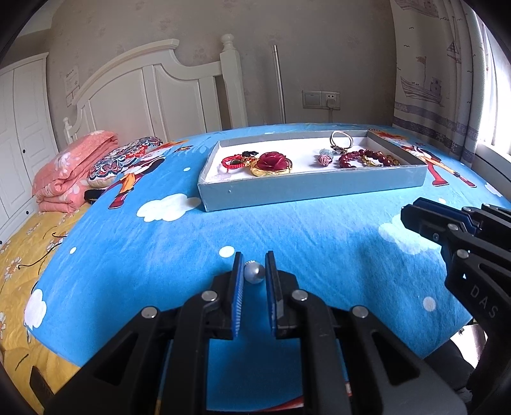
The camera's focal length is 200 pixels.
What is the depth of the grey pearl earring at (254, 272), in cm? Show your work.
Real size: about 1.5 cm
Endpoints: (254, 260), (254, 284)
Apparent size = 284 - 260 = 24 px
Distance from the camera = focal length * real size / apparent size = 200 * 1.5 / 24 = 12.5 cm
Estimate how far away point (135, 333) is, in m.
0.050
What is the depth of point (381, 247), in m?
0.135
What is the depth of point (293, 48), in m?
0.636
